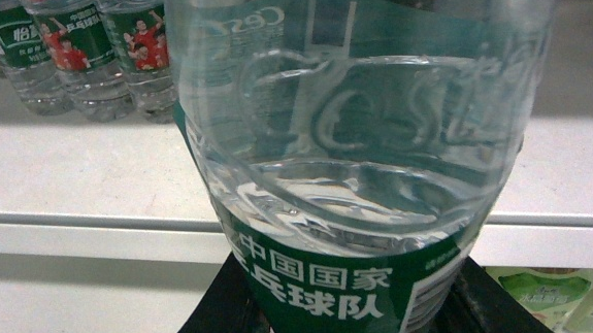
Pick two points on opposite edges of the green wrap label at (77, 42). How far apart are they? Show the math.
True span ≈ 4.8 cm
Endpoints: (65, 12), (88, 69)
Span in the image = √((88 - 65)² + (69 - 12)²) = 61 px
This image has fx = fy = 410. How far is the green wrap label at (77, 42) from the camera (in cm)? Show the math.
Depth = focal length · true span / span in the image = 410 · 4.8 / 61 = 32.3 cm
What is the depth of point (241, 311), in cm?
6.6
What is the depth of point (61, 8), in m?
0.318
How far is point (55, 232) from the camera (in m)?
0.308
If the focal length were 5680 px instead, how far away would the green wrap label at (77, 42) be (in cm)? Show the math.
Depth = focal length · true span / span in the image = 5680 · 4.8 / 61 = 447.0 cm
